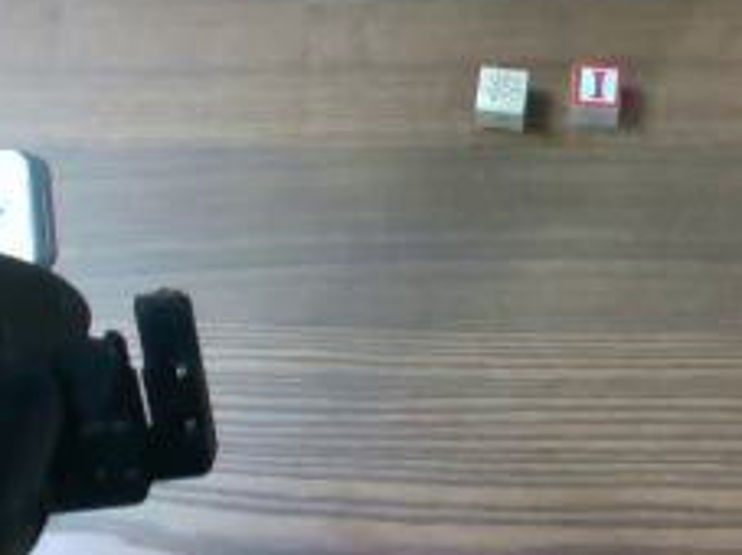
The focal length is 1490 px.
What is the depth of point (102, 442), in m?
0.521
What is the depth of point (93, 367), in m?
0.510
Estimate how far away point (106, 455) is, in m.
0.523
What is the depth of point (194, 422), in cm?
54.2
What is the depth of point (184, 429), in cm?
54.3
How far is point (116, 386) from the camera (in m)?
0.513
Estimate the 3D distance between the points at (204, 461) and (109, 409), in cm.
4.7
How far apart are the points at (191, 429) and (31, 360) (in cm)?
15.1
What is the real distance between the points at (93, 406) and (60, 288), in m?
0.100
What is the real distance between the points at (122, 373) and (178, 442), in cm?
4.5
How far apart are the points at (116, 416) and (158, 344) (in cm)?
3.2
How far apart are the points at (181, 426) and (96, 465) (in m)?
0.034
